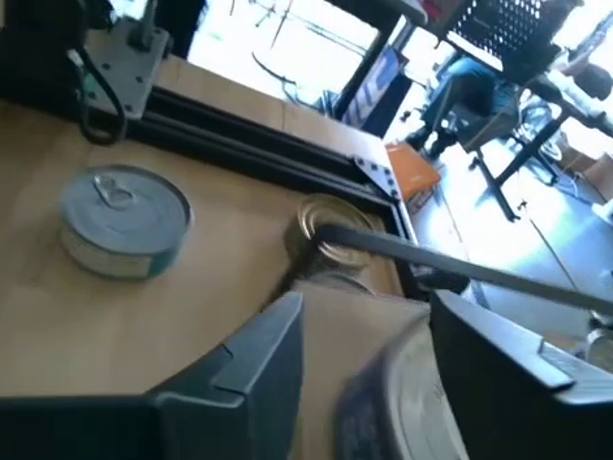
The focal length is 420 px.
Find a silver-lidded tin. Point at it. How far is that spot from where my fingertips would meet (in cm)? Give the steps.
Where the fingertips would meet: pixel (374, 308), depth ≈ 10.9 cm
Silver-lidded tin: pixel (126, 213), depth ≈ 29.5 cm
Forward = object depth - fingertip depth = 29.5 - 10.9 = 18.6 cm
Right of the fingertips ≈ -15.5 cm
Down from the fingertips ≈ -3.4 cm
Straight-line distance = √(forward² + right² + down²) = √(18.6² + (-15.5)² + (-3.4)²) = 24.4 cm
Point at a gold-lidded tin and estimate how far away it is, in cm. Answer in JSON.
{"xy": [323, 209], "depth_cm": 43.3}
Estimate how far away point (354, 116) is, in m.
2.502
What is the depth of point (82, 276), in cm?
28.1
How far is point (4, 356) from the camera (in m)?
0.231
